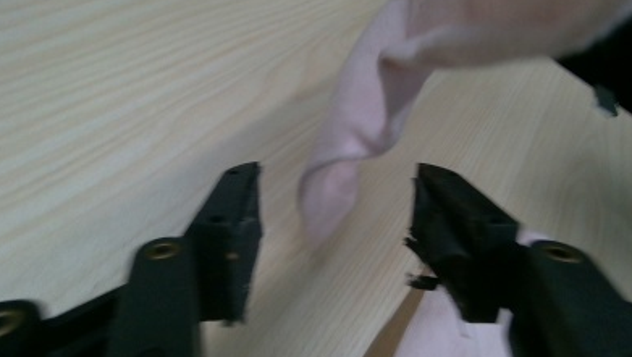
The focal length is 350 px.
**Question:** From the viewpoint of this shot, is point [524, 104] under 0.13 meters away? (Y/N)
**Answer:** N.

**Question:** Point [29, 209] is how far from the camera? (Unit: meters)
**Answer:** 0.122 meters.

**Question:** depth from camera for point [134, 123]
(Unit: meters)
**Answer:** 0.158 meters.

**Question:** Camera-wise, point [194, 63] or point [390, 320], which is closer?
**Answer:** Point [390, 320].

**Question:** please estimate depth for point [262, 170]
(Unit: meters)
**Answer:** 0.168 meters.

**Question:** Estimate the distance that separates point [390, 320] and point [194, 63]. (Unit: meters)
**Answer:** 0.166 meters.

